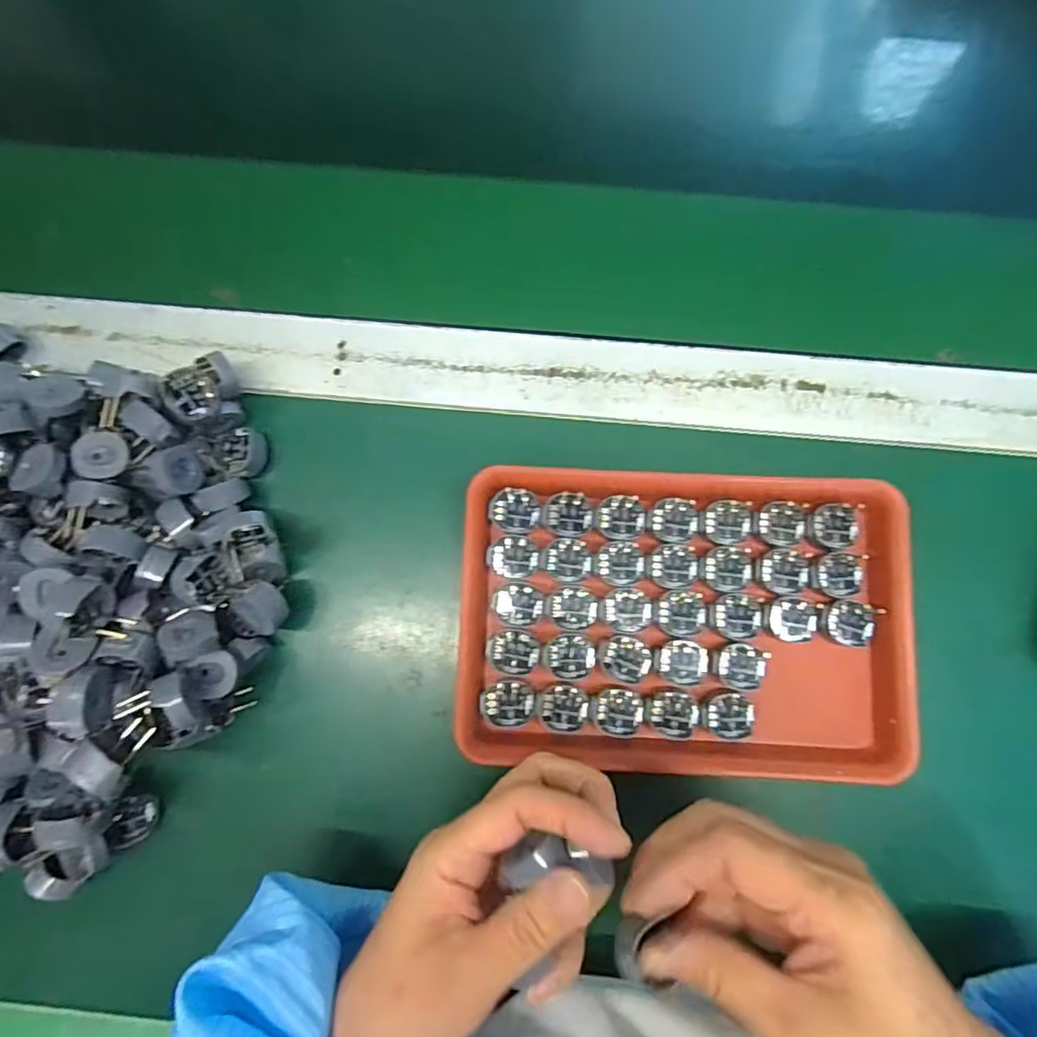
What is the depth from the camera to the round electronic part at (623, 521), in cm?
32.7
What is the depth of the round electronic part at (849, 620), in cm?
31.6
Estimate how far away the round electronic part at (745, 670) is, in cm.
31.4
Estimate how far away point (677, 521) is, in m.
0.323
